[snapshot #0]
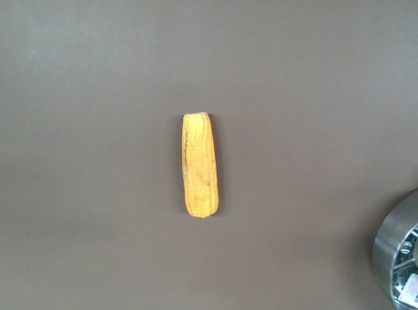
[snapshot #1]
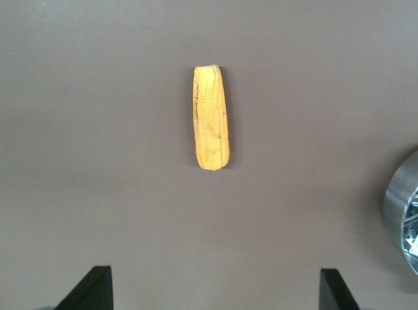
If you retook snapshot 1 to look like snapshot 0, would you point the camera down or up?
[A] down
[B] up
B
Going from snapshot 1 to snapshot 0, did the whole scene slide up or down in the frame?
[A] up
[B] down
B
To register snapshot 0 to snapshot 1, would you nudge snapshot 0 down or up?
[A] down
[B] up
B
